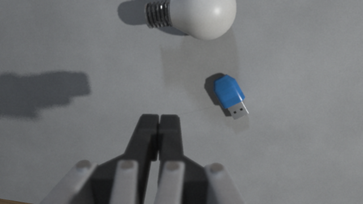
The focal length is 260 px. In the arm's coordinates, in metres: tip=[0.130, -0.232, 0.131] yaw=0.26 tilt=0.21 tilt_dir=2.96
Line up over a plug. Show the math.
Plug: pixel (230, 96)
Where the gripper would land: (187, 83)
Offset right in the image ≈ 0.033 m
Offset up in the image ≈ -0.005 m
Image right, in the arm's axes = (cos(yaw), sin(yaw)) = (cos(0.26), sin(0.26)) = (0.966, 0.257)
Image up, in the arm's axes = (-sin(yaw), cos(yaw)) = (-0.257, 0.966)
Move = offset right × image right + offset up × image up = 0.033 × (0.966, 0.257) + (-0.005) × (-0.257, 0.966) = (0.033, 0.004) m
Goal = tip + move = (0.130, -0.232) + (0.033, 0.004) = (0.163, -0.228) m
Length of the move = √(0.033² + 0.004²) = 0.033 m
Already lined up (within 0.02 m)? 0.033 ≥ 0.02, so no
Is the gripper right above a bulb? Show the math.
Bulb: pixel (192, 16)
Where the gripper would land: (187, 83)
Offset right in the image ≈ 0.006 m
Offset up in the image ≈ 0.051 m
Image right, in the arm's axes = (cos(yaw), sin(yaw)) = (cos(0.26), sin(0.26)) = (0.966, 0.257)
Image up, in the arm's axes = (-sin(yaw), cos(yaw)) = (-0.257, 0.966)
Move = offset right × image right + offset up × image up = 0.006 × (0.966, 0.257) + 0.051 × (-0.257, 0.966) = (-0.007, 0.051) m
Goal = tip + move = (0.130, -0.232) + (-0.007, 0.051) = (0.123, -0.181) m
Length of the move = √((-0.007)² + 0.051²) = 0.051 m
Lined up (within 0.02 m)? 0.051 ≥ 0.02, so no
